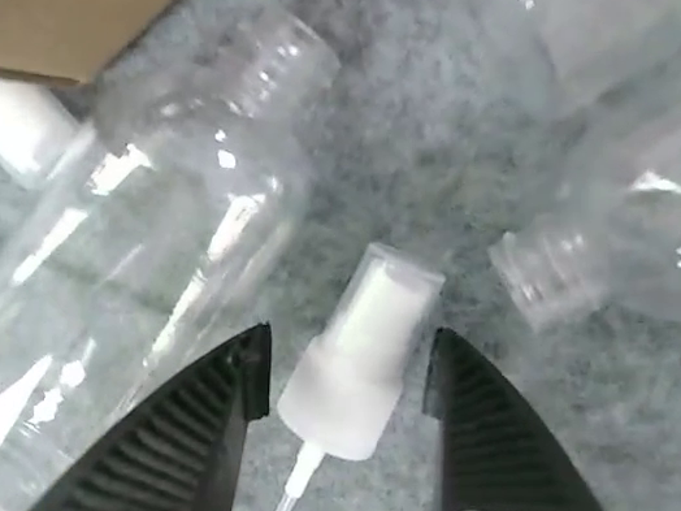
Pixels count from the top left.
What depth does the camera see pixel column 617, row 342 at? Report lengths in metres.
0.130

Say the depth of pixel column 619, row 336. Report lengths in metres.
0.130

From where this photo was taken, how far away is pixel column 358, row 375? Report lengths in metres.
0.120

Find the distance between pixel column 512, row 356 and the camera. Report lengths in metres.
0.132

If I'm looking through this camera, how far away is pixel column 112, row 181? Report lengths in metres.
0.129

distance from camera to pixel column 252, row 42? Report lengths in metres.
0.121

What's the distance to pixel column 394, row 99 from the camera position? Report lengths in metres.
0.121

